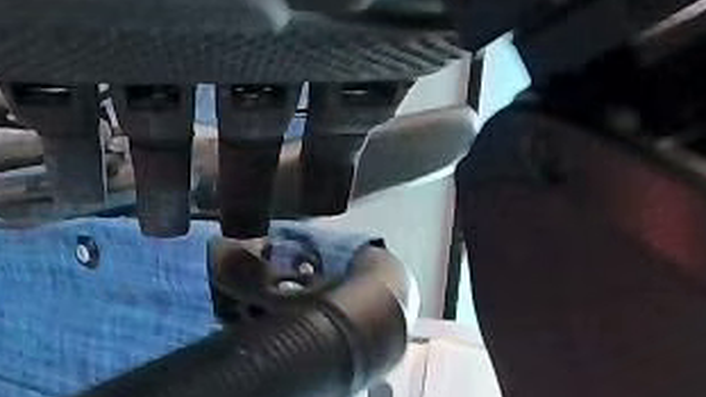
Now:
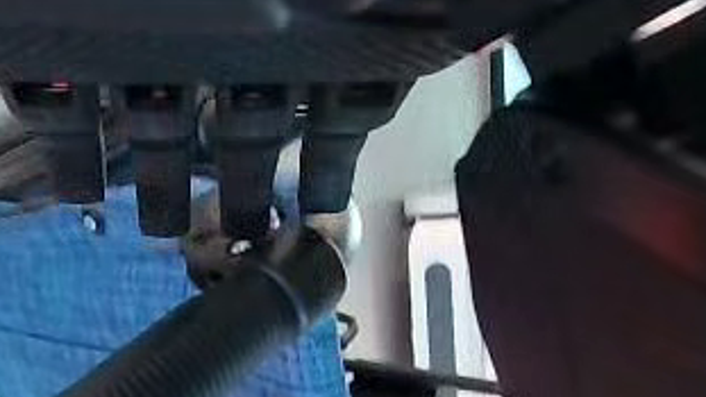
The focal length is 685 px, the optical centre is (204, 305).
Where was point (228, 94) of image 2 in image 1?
on the gripper
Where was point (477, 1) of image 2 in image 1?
on the gripper
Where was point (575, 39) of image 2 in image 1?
on the gripper
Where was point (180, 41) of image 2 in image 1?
on the gripper
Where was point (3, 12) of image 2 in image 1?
on the gripper
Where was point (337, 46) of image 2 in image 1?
on the gripper
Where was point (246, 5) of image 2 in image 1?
on the gripper
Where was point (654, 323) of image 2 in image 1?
on the gripper
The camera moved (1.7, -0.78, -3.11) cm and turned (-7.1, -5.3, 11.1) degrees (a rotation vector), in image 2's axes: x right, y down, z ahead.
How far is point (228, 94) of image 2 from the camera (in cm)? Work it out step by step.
In image 1: it moves with the camera, so can't triangulate
Depth by eye ≈ 10.5 cm
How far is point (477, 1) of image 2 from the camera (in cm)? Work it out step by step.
In image 1: it moves with the camera, so can't triangulate
Depth by eye ≈ 5.7 cm
